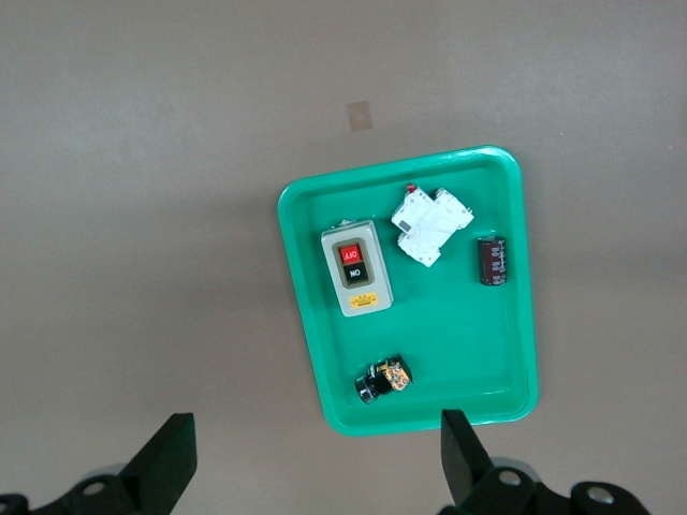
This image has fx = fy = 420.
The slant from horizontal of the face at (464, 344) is 1°.
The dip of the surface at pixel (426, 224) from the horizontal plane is 1°.
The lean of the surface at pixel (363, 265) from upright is 83°.
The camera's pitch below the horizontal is 73°.
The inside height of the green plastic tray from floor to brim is 0.027 m.
